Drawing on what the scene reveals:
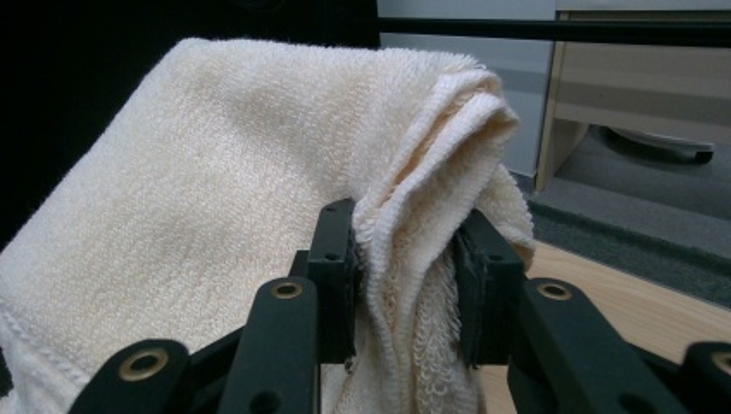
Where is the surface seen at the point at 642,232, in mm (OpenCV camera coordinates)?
(947, 82, 1263)

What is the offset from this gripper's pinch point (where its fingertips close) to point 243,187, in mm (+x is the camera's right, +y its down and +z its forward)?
(-46, -15, 4)

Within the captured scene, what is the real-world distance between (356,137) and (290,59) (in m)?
0.04

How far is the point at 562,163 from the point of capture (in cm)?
164.8

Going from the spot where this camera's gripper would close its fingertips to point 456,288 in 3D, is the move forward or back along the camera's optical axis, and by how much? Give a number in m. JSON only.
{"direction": "back", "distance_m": 0.025}

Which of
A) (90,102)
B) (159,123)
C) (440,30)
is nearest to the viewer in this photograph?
(159,123)

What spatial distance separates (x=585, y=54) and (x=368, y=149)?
4.448 feet

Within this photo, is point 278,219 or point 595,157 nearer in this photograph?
point 278,219

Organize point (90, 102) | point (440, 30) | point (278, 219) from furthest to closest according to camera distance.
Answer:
point (440, 30) > point (90, 102) > point (278, 219)

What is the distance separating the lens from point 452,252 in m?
0.09

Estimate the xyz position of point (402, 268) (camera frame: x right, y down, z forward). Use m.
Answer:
(0.009, 0.014, 0.086)

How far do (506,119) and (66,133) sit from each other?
1069 millimetres

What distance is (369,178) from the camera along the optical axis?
0.09m

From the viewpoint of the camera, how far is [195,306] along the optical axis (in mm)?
107

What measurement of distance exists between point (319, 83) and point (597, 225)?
1502 millimetres

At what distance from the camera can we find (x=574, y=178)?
1.55 metres

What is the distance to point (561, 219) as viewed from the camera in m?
1.40

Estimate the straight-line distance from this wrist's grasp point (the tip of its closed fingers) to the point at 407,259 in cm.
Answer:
2.7

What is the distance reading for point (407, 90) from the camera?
88 millimetres

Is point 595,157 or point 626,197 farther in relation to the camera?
point 595,157

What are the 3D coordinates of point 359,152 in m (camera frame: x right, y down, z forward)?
(-0.001, -0.014, 0.095)

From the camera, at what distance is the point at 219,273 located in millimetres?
110

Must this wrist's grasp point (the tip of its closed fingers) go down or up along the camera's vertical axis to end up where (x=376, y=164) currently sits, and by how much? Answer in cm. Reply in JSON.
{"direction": "up", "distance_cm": 1.9}

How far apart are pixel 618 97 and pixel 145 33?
1.37 meters

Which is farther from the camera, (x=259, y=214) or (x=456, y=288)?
(x=259, y=214)

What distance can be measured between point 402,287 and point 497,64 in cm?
143.0

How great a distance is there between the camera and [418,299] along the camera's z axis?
8.5 cm
